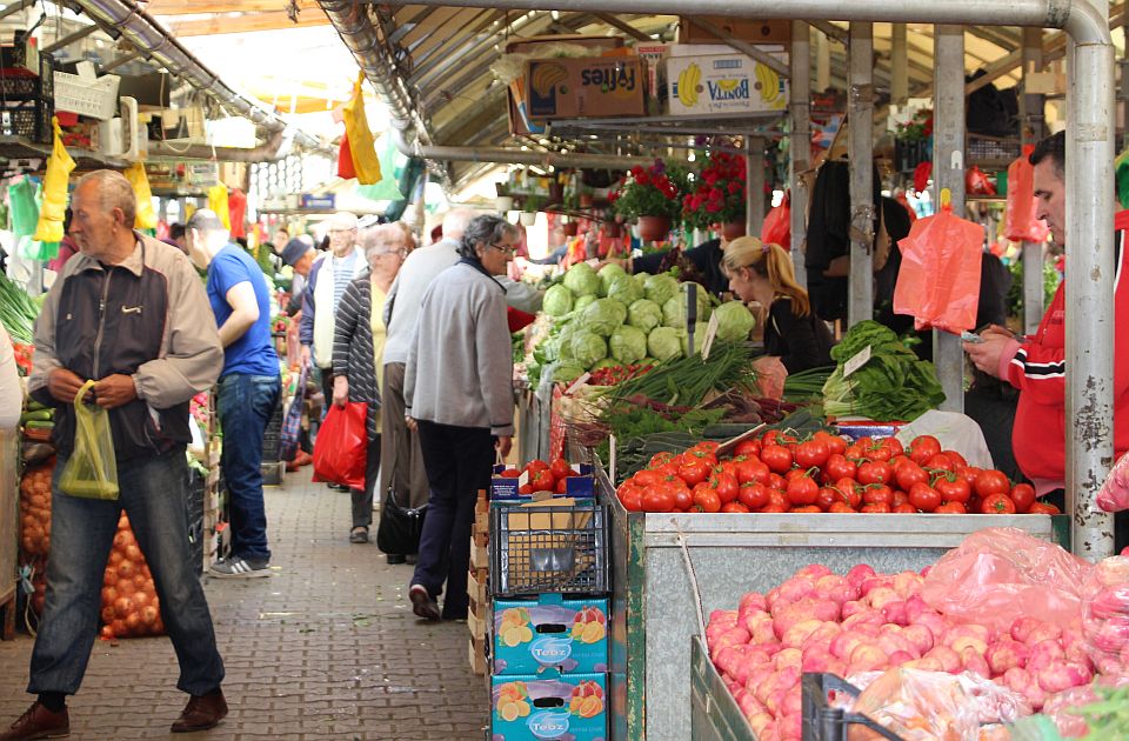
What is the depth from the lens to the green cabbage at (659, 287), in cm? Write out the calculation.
Edge pixels: (643, 287), (679, 287)
Real size across the line of sight ≈ 20.3 cm
Size in pixels = 679 − 643 = 36 px
Focal length ≈ 1430 px
Depth = focal length × real size ÷ size in pixels = 1430 × 20.3 ÷ 36 = 806.4 cm
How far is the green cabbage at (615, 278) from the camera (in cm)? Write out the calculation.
Edge pixels: (614, 263), (614, 296)
Real size across the line of sight ≈ 20.8 cm
Size in pixels = 296 − 263 = 33 px
Depth = focal length × real size ÷ size in pixels = 1430 × 20.8 ÷ 33 = 901.3 cm
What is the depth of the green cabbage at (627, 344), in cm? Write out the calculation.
Edge pixels: (627, 325), (627, 364)
Real size across the line of sight ≈ 20.9 cm
Size in pixels = 364 − 325 = 39 px
Depth = focal length × real size ÷ size in pixels = 1430 × 20.9 ÷ 39 = 766.3 cm
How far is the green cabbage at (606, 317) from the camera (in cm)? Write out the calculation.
Edge pixels: (581, 317), (626, 317)
Real size across the line of sight ≈ 25.0 cm
Size in pixels = 626 − 581 = 45 px
Depth = focal length × real size ÷ size in pixels = 1430 × 25.0 ÷ 45 = 794.4 cm
